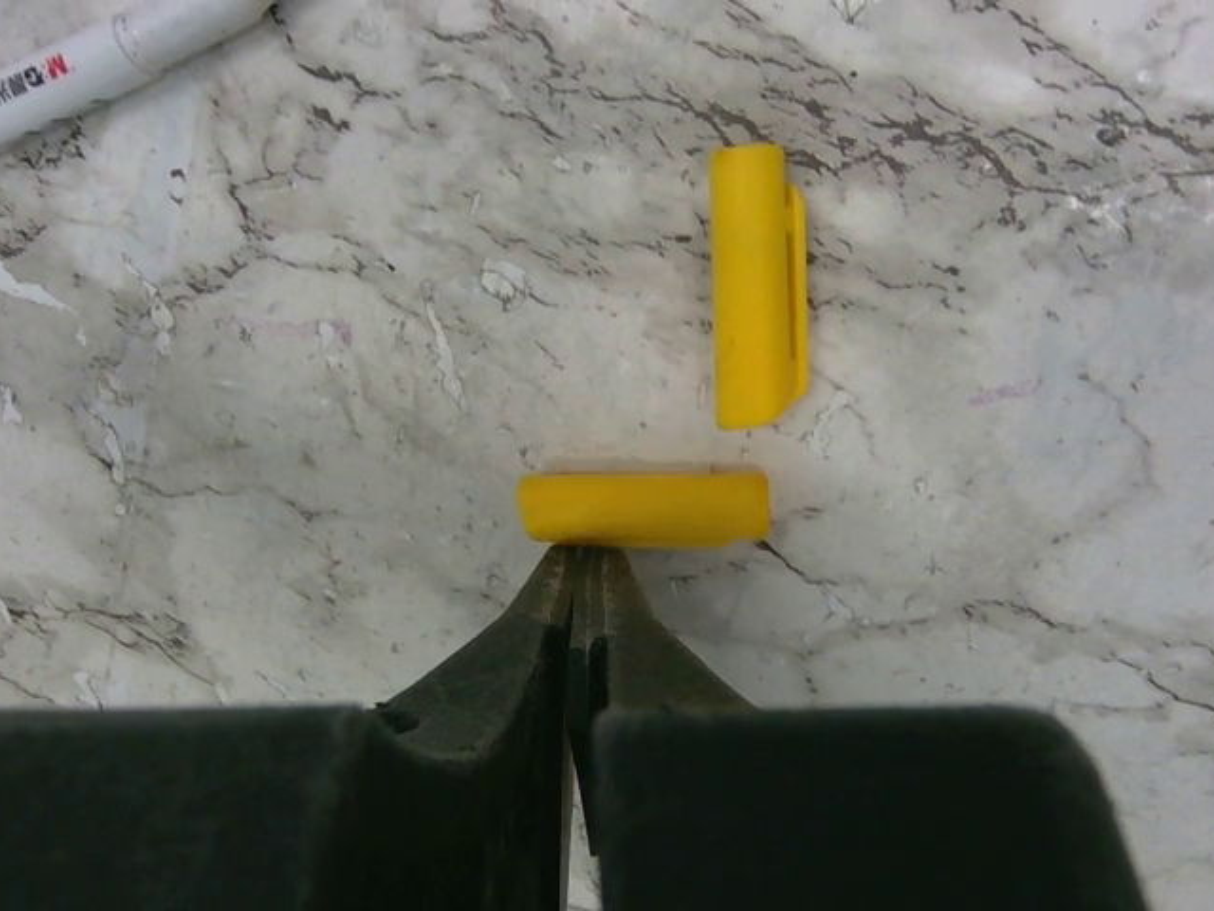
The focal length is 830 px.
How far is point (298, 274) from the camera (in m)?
0.14
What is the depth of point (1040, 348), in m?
0.13
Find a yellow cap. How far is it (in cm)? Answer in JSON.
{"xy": [759, 209], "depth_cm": 11.8}
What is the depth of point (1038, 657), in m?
0.14
